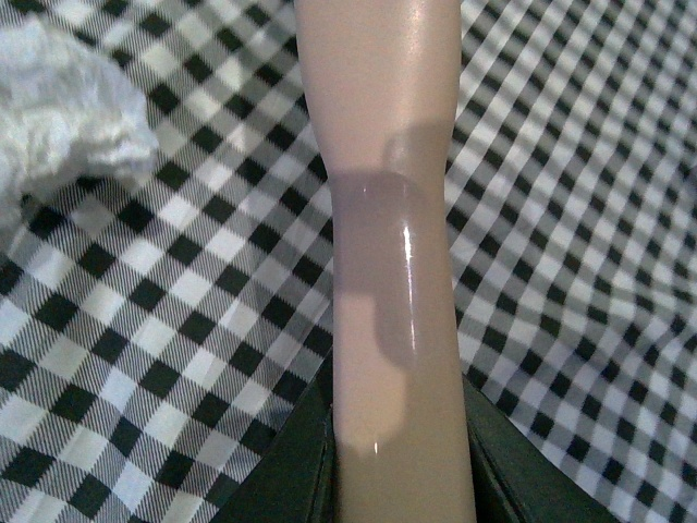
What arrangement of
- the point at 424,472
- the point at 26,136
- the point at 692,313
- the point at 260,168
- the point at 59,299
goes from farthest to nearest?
the point at 692,313 → the point at 260,168 → the point at 59,299 → the point at 26,136 → the point at 424,472

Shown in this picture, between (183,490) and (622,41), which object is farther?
(622,41)

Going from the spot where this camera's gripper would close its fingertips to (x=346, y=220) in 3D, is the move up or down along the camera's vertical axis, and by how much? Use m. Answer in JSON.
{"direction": "up", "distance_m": 0.032}

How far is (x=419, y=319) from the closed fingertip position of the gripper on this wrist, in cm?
2.8

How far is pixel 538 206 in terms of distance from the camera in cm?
19.1

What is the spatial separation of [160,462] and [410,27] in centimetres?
13.1

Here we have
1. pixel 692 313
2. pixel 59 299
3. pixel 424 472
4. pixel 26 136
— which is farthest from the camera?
pixel 692 313

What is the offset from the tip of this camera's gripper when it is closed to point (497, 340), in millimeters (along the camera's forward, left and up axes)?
(69, -50, -6)

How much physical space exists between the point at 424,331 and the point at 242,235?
3.47 inches

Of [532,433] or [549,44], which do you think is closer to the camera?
[532,433]

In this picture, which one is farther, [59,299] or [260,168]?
[260,168]

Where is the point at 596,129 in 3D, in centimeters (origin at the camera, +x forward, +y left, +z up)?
(21.4, -12.3, 6.9)

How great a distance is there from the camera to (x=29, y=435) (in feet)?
0.388

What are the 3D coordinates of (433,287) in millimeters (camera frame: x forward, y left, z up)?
(80, -16, -4)

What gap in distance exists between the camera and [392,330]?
0.249 ft

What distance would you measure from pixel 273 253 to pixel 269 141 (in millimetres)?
41

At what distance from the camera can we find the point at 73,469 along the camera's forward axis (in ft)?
0.394

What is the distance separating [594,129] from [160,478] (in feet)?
0.775

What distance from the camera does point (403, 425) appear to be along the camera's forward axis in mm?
71

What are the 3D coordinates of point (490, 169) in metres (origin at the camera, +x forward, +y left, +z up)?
(0.186, -0.061, 0.042)

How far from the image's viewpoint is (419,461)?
2.71 inches

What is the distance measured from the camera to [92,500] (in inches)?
4.72

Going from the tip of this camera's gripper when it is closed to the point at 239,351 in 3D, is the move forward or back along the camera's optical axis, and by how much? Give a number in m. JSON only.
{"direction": "forward", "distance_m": 0.038}

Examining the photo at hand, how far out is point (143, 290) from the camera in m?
0.133

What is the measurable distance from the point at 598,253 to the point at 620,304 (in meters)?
0.025

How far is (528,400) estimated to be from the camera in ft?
0.558
